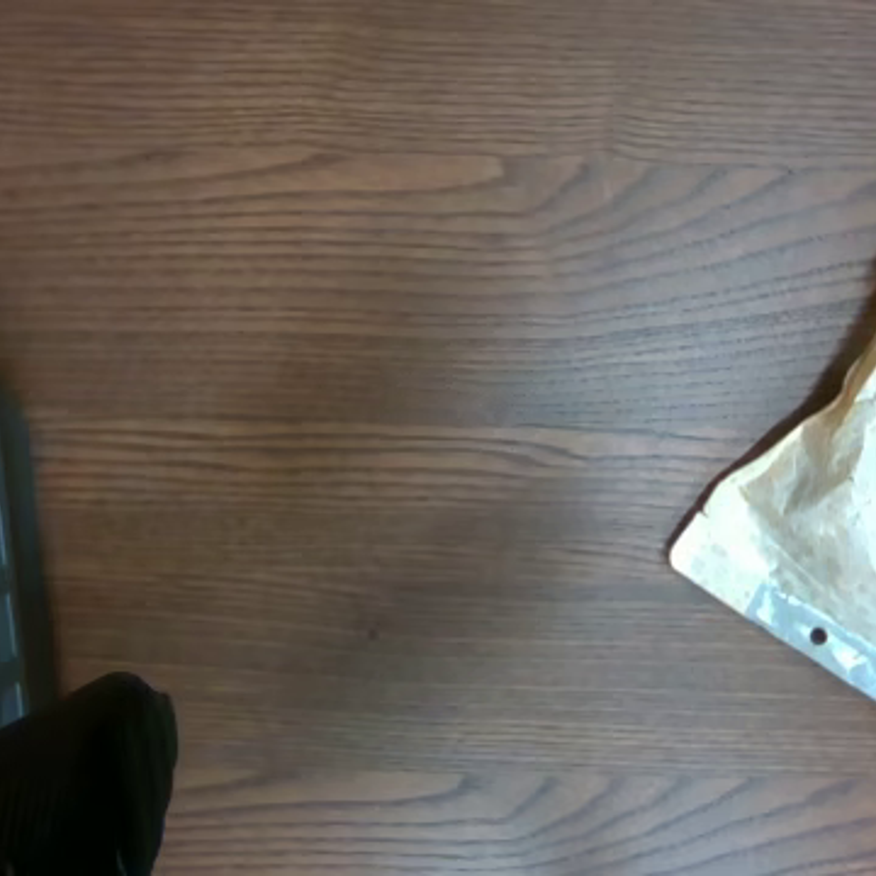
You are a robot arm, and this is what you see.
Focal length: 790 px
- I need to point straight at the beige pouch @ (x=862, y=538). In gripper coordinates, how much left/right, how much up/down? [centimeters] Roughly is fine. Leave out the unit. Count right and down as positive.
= (14, 11)
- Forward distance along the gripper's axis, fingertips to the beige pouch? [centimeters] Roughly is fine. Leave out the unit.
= 21
